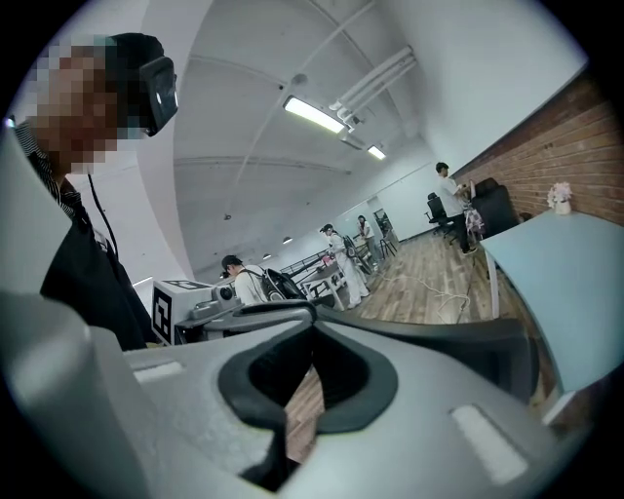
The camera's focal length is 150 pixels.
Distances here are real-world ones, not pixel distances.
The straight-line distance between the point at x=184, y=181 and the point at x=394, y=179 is 251.3 in.
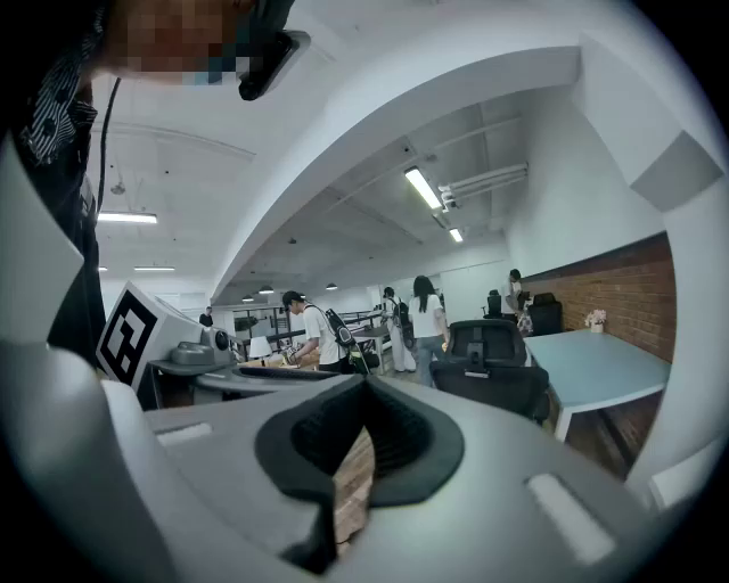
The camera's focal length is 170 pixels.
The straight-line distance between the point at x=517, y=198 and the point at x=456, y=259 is 145.4 in.
